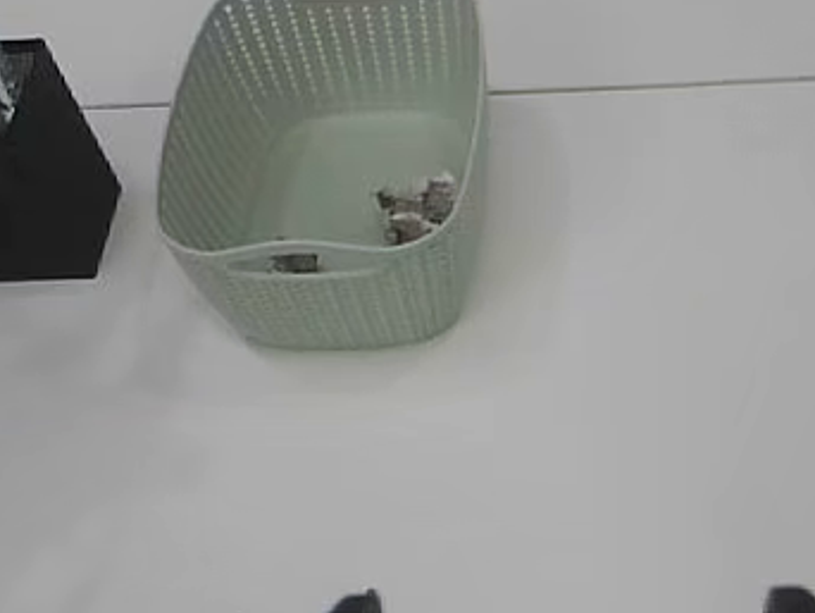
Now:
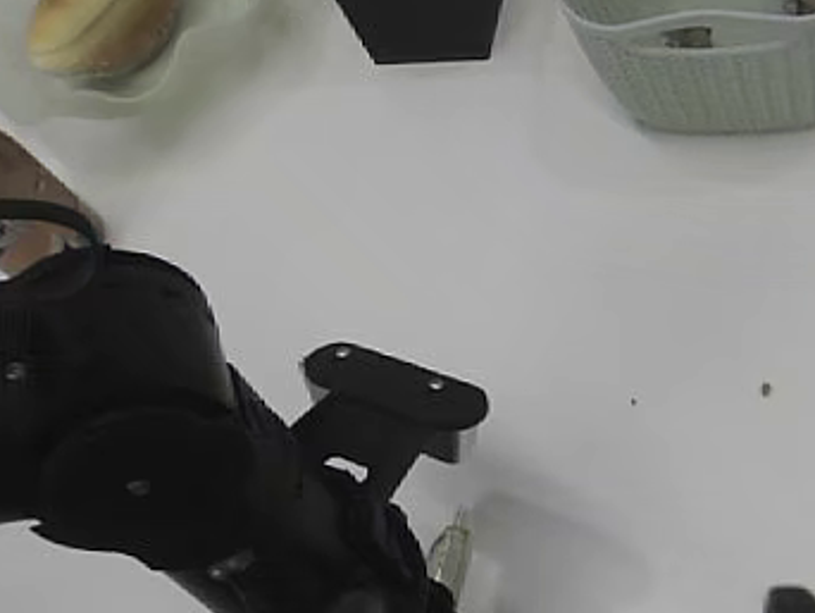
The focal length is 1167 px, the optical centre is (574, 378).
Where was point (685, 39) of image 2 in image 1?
[290, 263]
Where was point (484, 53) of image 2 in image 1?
[90, 272]
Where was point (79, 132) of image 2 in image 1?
out of view
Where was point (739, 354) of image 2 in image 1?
[348, 559]
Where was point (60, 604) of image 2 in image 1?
out of view
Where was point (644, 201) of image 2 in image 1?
[254, 414]
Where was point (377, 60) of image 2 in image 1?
out of view
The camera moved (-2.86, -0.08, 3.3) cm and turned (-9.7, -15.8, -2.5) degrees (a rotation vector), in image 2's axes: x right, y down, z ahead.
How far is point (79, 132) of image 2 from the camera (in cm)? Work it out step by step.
Same point in image 1: out of view, so can't triangulate
Depth by eye: about 71.5 cm
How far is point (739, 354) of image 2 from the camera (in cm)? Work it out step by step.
Same point in image 1: (348, 559)
Lens distortion: small
Without the rotation = (348, 559) rotated by (9.7, 15.8, 2.5) degrees = (671, 355)
Shift in x = 671 - 739 = -68 px
Pixels from centre = 671 - 574 = 97 px
Depth = (focal length * move right - pixels from centre * move ahead) / shift = (1167 * (-2.86) - 97 * 3.3) / (-68) = (-3337.62 - 320.1) / (-68) = -3657.72 / (-68) = 53.8 cm
